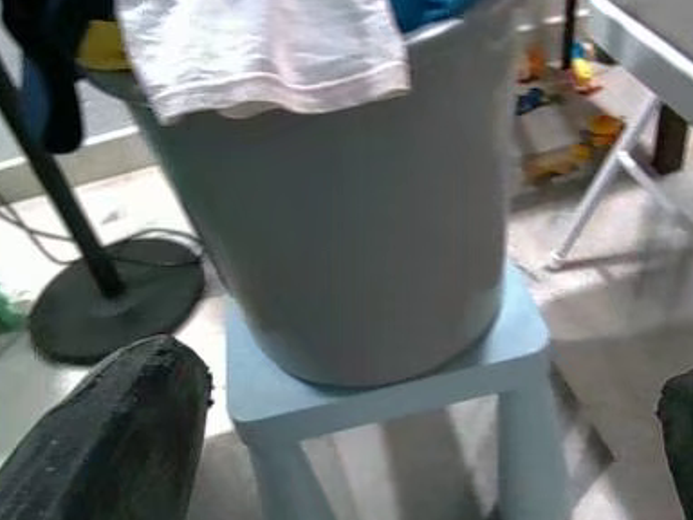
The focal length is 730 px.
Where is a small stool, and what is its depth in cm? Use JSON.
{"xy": [278, 410], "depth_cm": 64.8}
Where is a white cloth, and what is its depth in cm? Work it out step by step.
Pixel: (230, 24)
Edges: (123, 33), (392, 16)
Size in pixels = sqrt((392 - 123)^2 + (33 - 16)^2) = 270 px
True size ≈ 13.7 cm
Depth = focal length * true size / size in pixels = 730 * 13.7 / 270 = 37.0 cm
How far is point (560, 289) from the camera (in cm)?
111.2
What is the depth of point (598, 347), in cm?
102.1
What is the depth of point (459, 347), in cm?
64.3
